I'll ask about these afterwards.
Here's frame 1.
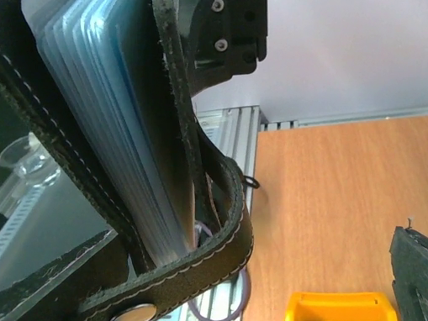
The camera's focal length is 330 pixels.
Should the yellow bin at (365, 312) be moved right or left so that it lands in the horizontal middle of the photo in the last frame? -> left
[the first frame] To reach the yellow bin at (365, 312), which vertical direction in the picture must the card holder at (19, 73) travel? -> down
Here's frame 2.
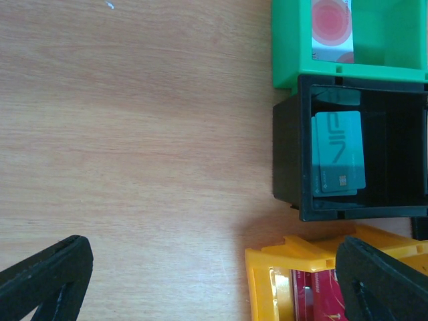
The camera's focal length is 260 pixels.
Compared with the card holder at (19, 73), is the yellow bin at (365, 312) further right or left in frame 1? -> right
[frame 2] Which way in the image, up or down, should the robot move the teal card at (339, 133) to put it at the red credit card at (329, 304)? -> down
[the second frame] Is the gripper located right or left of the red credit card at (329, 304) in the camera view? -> left
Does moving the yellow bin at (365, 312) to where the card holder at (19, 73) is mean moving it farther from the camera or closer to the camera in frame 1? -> closer
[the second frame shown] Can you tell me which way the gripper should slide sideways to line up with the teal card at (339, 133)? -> right
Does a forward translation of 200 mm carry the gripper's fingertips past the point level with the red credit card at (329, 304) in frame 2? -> yes
